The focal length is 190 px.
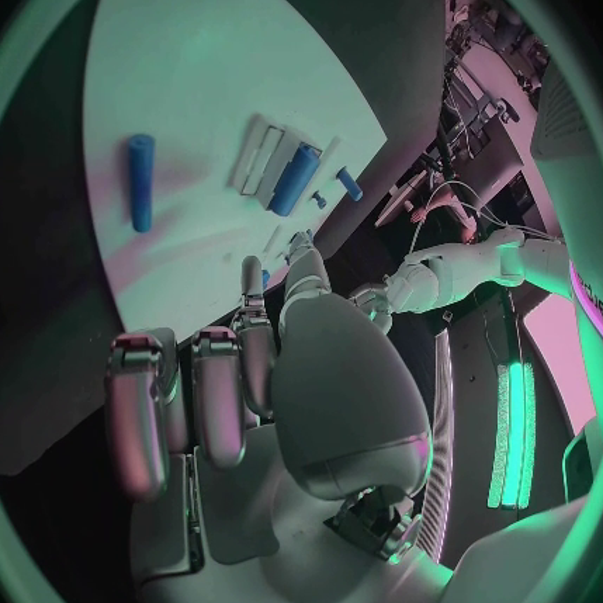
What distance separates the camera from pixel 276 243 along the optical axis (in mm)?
294

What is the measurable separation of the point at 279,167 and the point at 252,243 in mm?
116

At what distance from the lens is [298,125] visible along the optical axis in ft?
0.463

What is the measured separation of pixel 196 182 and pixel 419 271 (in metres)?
0.375

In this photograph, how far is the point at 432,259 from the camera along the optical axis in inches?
13.67

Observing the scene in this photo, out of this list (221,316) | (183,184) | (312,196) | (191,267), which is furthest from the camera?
(221,316)

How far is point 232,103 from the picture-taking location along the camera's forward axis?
8.9cm

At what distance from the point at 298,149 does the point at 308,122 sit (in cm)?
3.3

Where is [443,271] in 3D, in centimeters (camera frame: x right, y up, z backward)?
(29.5, 5.1, -33.0)

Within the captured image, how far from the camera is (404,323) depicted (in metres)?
2.111

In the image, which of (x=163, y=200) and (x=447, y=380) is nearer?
(x=163, y=200)

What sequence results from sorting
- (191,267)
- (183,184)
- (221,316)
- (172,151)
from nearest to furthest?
(172,151), (183,184), (191,267), (221,316)

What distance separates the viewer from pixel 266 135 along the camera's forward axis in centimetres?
11.4

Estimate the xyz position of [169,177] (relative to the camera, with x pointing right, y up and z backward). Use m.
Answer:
(-0.085, 0.066, -0.095)

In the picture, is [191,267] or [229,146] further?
[191,267]

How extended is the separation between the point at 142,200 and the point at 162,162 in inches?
0.92

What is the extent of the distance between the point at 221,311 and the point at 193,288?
0.459 feet

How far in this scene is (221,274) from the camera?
246 mm

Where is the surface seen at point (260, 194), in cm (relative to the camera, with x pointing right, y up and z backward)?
(-3.7, 8.0, -16.3)

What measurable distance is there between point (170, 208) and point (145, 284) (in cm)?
7.2

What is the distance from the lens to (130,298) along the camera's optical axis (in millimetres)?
134

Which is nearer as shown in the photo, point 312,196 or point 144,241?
point 144,241

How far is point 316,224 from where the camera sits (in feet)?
1.206
